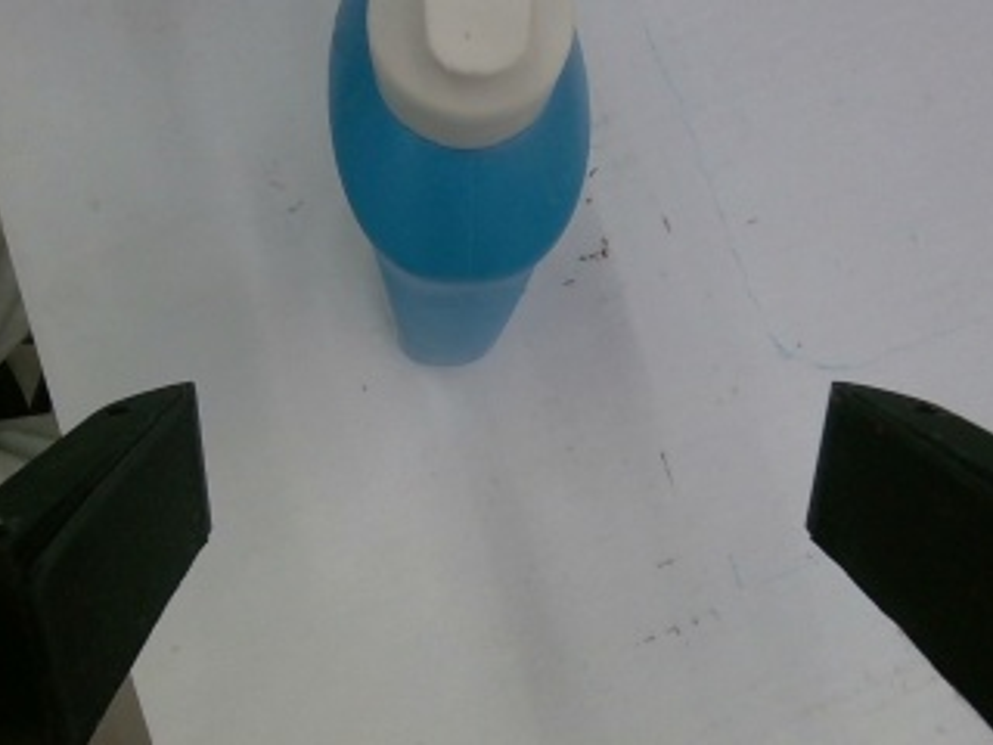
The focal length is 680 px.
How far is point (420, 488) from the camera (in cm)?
28.5
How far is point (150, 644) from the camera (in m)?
0.275
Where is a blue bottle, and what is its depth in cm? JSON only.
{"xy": [457, 85], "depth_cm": 10.1}
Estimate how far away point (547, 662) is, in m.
0.281
